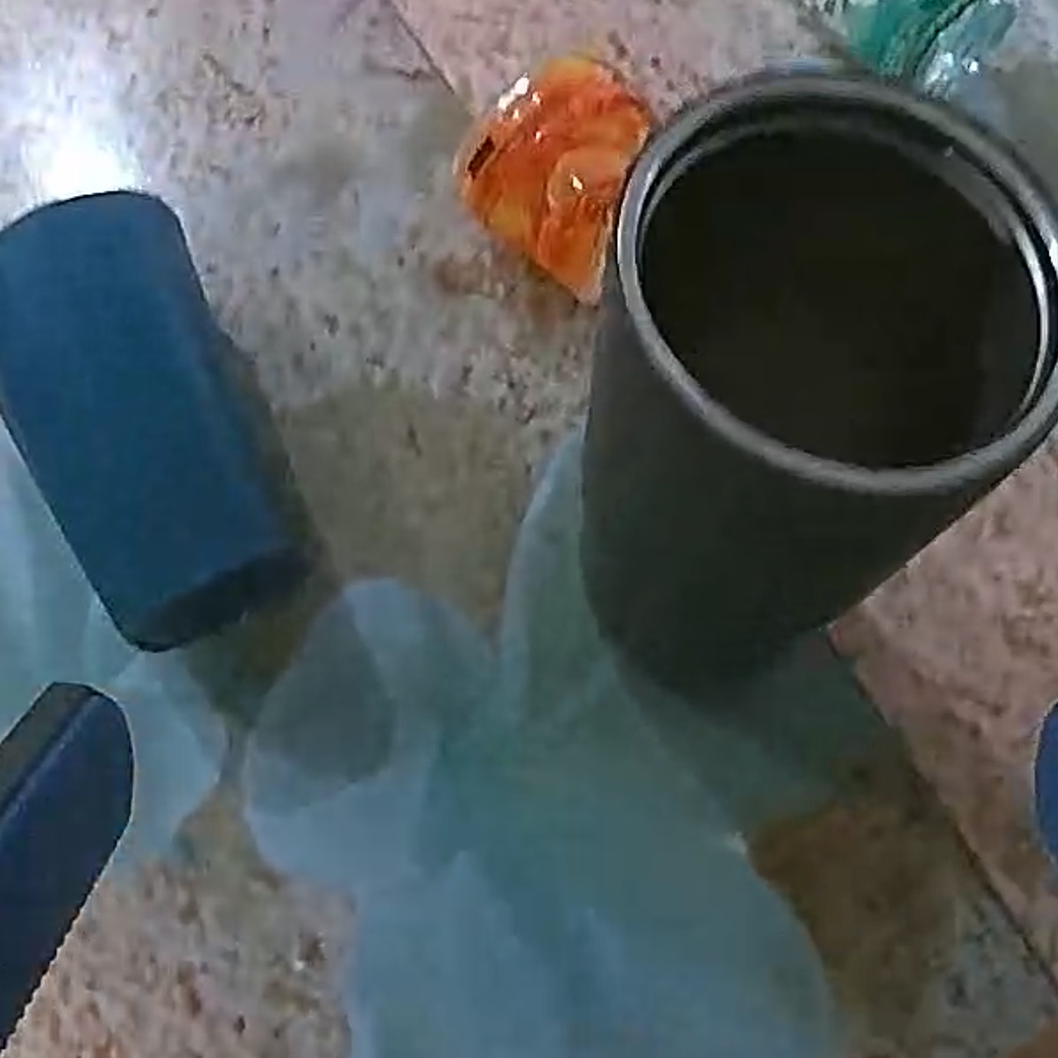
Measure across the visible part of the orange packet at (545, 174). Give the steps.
Physical size ~ 6.5 cm
Edge pixels: (517, 260), (585, 55)
Size in pixels = sqrt((585 - 517)**2 + (260 - 55)**2) = 216 px
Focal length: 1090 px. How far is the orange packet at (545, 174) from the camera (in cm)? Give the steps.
Depth = focal length * physical size / size in pixels = 1090 * 6.5 / 216 = 32.8 cm
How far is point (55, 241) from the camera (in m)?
0.264
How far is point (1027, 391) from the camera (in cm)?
16.7
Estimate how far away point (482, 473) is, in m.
0.326
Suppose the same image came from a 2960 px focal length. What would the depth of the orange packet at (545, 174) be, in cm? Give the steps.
Depth = focal length * physical size / size in pixels = 2960 * 6.5 / 216 = 89.1 cm
